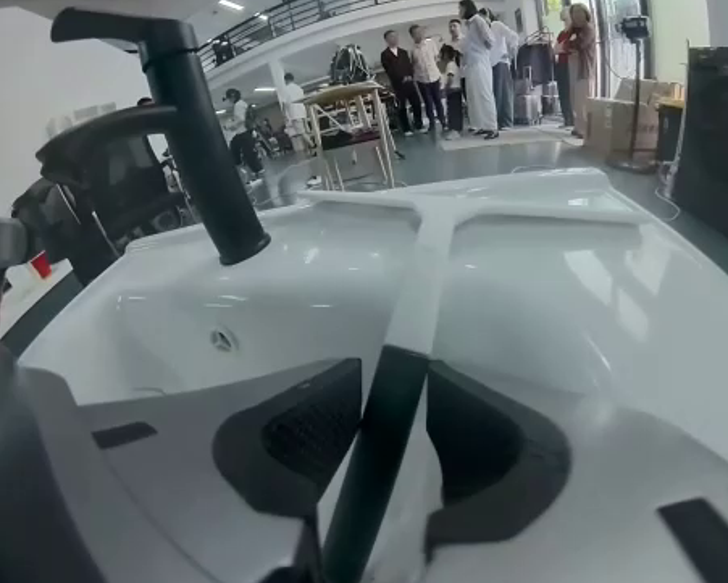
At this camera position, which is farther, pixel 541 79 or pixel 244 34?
pixel 244 34

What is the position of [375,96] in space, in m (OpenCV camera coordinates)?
(0.028, -0.935, 0.940)

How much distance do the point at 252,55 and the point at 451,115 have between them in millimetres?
4955

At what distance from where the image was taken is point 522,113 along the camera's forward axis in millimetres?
2572

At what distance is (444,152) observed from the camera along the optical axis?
2072 mm

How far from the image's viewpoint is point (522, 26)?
6.585 ft

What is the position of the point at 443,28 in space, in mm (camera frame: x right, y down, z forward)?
(1395, -5089, 2864)

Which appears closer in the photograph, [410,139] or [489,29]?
[489,29]

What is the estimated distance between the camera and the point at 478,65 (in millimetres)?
1789

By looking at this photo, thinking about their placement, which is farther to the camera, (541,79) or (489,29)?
(541,79)

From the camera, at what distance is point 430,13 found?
264.5cm

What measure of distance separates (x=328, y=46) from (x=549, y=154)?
530.1cm

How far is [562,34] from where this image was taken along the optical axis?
119.2 cm

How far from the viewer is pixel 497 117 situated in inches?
91.64

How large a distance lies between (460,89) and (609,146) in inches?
74.58

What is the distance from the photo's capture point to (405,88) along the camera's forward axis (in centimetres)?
294.9

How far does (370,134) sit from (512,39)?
2.757 metres

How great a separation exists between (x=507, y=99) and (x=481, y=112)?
58.1cm

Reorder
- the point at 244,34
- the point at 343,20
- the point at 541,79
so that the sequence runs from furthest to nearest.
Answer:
the point at 244,34 → the point at 343,20 → the point at 541,79

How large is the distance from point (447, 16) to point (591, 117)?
13.239 feet

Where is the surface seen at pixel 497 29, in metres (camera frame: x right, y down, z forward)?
(1.481, -2.977, 1.520)

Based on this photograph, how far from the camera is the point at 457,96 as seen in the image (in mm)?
2218

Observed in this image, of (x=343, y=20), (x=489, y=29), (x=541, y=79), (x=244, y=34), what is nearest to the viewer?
(x=489, y=29)
